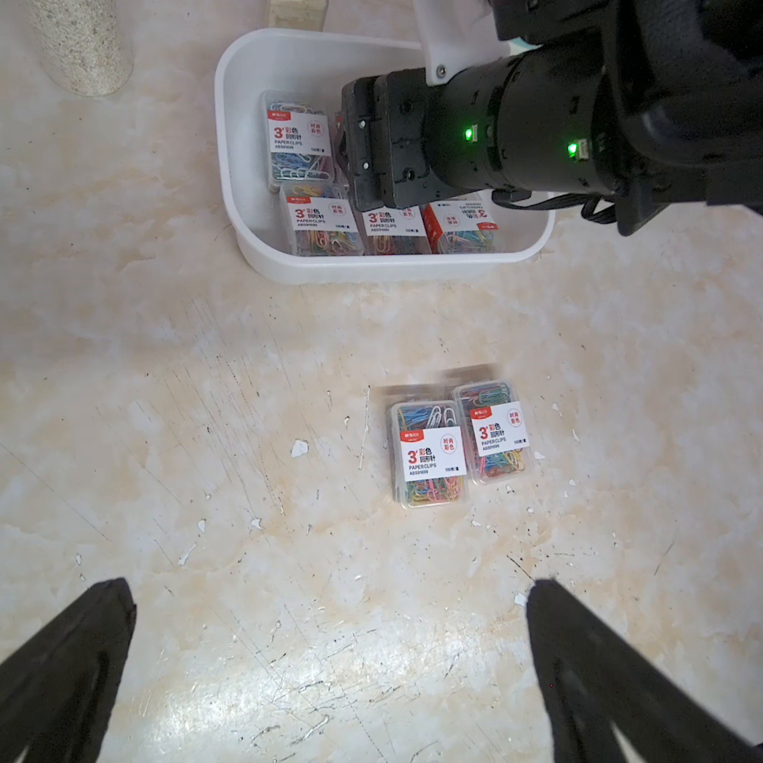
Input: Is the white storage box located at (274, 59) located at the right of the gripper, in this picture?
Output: no
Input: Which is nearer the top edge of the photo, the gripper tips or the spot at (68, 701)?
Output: the gripper tips
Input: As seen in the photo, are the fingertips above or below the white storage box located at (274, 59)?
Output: below
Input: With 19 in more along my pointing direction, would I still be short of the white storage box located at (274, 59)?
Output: no
